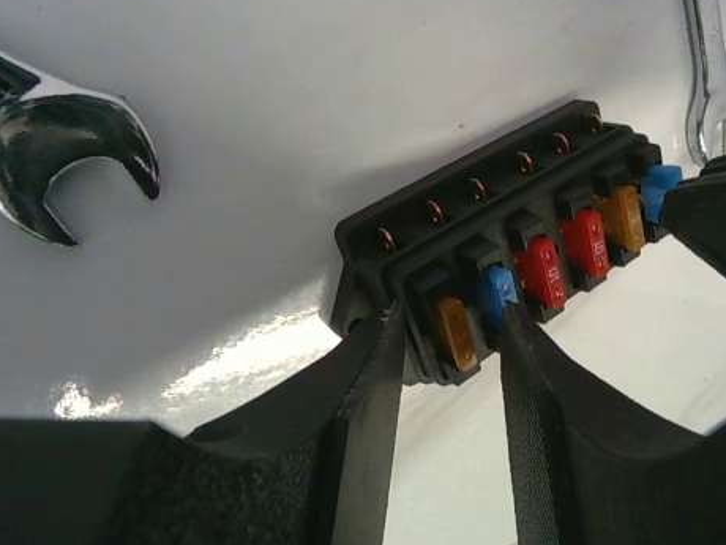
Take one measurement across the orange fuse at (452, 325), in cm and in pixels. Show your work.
Actual size ~ 2.0 cm
Opposite edges: (445, 297), (465, 372)
Size in pixels = sqrt((465 - 445)**2 + (372 - 297)**2) = 78 px
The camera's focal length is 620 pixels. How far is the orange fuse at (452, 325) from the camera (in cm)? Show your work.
Distance = focal length * actual size / size in pixels = 620 * 2.0 / 78 = 15.9 cm
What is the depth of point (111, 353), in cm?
13.8
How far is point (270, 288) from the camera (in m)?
0.157
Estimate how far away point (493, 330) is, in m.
0.157
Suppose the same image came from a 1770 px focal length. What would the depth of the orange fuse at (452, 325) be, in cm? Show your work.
Distance = focal length * actual size / size in pixels = 1770 * 2.0 / 78 = 45.4 cm
